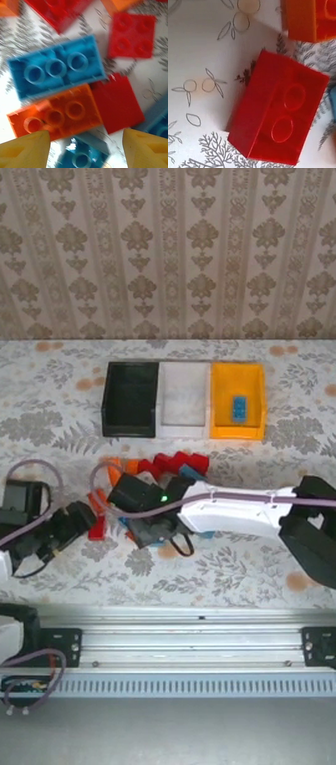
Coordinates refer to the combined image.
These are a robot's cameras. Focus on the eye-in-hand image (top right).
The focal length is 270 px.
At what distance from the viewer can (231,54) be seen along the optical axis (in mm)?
129

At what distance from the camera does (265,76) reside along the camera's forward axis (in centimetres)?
12.6

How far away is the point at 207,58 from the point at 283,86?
37 millimetres

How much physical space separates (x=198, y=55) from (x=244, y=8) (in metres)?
0.03

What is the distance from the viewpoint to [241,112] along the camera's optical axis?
0.13 m

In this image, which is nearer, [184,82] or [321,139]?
[184,82]

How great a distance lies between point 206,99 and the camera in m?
0.13

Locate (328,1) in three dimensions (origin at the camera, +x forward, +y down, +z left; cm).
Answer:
(13.0, -4.0, -3.8)

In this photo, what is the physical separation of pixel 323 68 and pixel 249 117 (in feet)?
0.21

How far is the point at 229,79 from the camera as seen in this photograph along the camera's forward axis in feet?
0.43

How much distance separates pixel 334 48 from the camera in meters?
0.17

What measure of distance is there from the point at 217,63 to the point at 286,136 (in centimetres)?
4.8

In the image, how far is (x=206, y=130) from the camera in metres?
0.13

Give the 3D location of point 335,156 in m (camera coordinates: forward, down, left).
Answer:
(0.194, 0.050, -0.058)

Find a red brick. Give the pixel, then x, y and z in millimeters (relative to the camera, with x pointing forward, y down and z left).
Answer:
[278, 105], at (125, 10, -12)

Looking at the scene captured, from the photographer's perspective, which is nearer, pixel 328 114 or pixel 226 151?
pixel 226 151

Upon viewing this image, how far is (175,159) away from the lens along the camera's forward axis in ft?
0.42
